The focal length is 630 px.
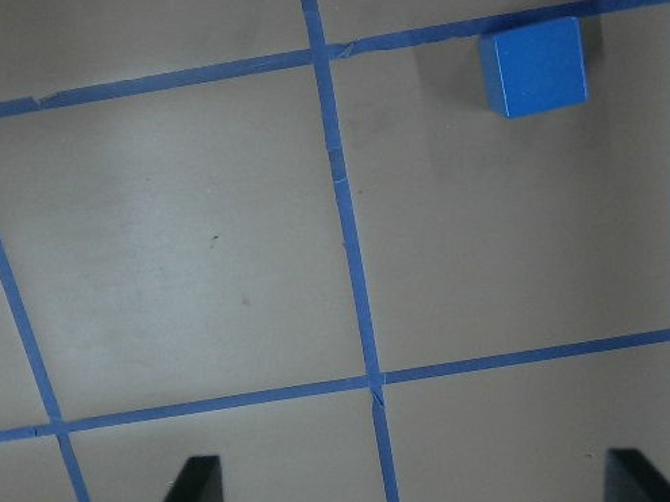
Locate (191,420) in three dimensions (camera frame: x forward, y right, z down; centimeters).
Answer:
(49.3, -11.0, 13.0)

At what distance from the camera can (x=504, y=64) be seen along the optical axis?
1.178 feet

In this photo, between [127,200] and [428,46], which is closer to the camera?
[428,46]

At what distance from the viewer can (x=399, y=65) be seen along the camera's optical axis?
40.8 centimetres

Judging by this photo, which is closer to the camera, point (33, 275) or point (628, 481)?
point (628, 481)

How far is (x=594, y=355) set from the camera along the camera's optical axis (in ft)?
1.537

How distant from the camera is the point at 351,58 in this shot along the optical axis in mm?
408

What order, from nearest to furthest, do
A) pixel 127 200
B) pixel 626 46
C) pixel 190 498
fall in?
pixel 190 498 < pixel 626 46 < pixel 127 200

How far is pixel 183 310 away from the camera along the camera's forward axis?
18.31 inches

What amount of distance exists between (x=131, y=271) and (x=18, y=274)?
3.19 inches

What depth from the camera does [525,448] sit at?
494mm

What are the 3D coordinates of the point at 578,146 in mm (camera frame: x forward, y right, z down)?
(421, 166, -71)

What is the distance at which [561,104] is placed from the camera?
0.365 m

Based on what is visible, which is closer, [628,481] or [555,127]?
[628,481]

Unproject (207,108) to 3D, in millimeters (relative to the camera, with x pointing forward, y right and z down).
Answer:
(420, -84, -94)

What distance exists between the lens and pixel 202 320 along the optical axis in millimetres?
467

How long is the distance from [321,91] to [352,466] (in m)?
0.291

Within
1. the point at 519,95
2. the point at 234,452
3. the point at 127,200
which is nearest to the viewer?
the point at 519,95

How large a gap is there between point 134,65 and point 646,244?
0.372 meters

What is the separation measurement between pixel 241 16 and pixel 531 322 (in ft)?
0.965

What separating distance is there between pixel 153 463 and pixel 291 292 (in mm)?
183

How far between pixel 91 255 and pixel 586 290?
0.357 m

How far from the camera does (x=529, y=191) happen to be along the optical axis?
43.2 centimetres
